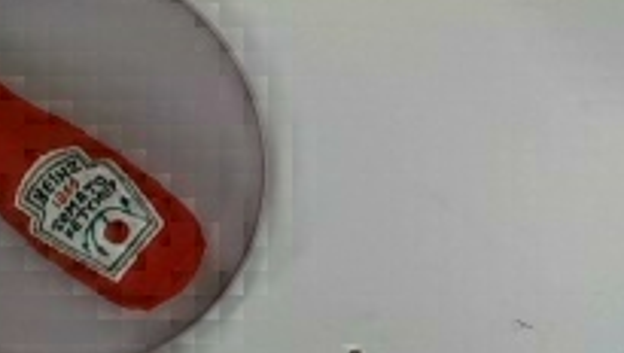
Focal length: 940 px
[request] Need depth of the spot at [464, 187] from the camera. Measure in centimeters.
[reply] 51 cm
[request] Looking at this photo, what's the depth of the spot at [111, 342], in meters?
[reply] 0.51 m
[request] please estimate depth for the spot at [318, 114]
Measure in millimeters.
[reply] 508 mm
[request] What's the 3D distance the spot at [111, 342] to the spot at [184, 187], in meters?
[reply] 0.09 m
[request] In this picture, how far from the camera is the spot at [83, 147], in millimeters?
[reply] 483 mm
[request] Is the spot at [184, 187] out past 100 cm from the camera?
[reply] no
